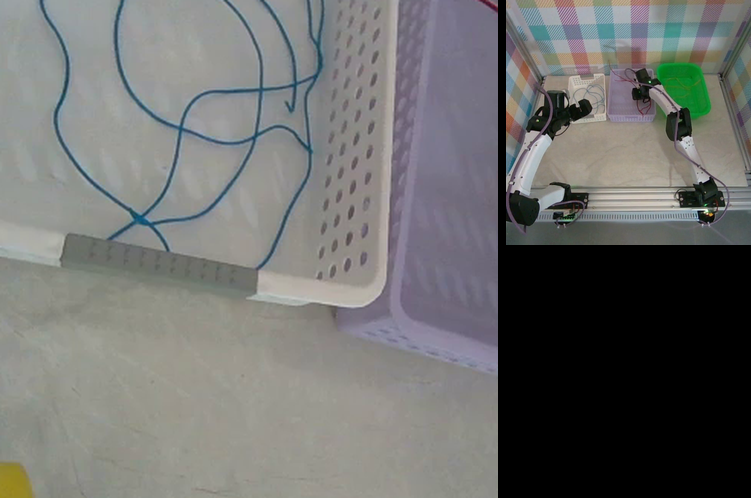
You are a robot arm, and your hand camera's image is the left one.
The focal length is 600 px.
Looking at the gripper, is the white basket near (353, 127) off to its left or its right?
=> right
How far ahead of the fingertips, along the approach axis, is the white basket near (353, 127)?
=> 27.8 centimetres
